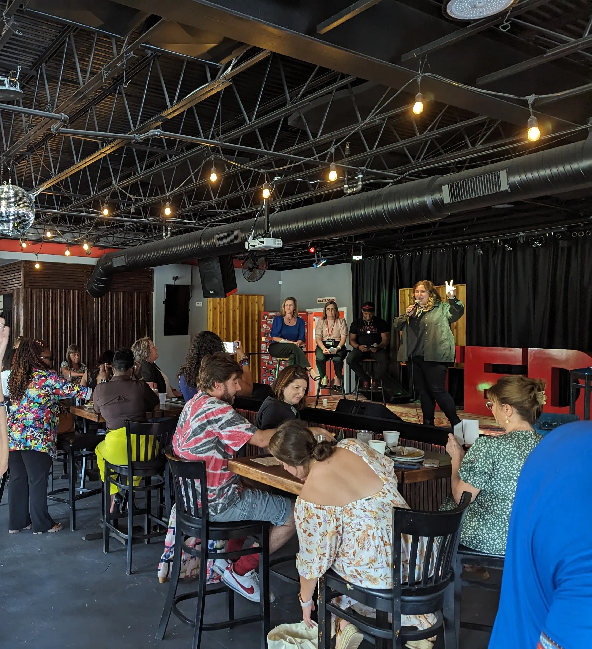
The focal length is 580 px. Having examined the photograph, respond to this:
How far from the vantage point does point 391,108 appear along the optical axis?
17.4 ft

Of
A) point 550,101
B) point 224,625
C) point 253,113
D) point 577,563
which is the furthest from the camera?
point 253,113

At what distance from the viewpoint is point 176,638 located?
2854 mm

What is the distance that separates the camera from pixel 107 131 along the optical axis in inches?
239

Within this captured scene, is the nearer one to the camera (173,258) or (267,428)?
(267,428)

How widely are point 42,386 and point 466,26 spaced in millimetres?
3816

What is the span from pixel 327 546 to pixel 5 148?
231 inches

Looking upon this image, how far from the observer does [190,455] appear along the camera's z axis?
3.02 metres

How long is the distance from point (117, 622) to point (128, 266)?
797cm

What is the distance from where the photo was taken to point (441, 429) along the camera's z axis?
3855 mm

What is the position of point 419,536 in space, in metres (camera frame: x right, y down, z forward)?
(0.43, 0.73, 2.01)

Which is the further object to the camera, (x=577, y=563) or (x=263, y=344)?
(x=263, y=344)

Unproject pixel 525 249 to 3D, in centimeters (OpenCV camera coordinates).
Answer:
(368, -121, 928)

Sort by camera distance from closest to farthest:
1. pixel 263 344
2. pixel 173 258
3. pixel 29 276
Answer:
pixel 173 258
pixel 29 276
pixel 263 344

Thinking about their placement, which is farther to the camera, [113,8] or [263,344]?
[263,344]

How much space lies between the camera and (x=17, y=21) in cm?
402

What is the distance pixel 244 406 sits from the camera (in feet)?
18.7

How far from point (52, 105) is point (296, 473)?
4.45 meters

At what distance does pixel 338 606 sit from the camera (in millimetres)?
2387

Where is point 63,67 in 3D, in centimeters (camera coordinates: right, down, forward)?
(-184, -203, 457)

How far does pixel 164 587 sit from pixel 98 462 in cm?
137

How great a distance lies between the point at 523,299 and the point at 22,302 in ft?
29.6

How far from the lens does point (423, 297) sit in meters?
5.79
